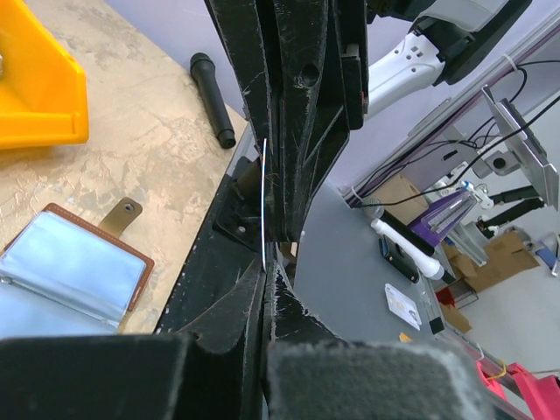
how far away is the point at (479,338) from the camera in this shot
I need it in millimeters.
2477 mm

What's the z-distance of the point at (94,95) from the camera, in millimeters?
432 mm

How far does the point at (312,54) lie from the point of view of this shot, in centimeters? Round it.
14 cm

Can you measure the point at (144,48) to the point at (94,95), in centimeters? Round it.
23 cm

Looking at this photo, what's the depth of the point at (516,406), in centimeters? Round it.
72 cm

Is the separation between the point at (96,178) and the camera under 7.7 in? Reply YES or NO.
NO

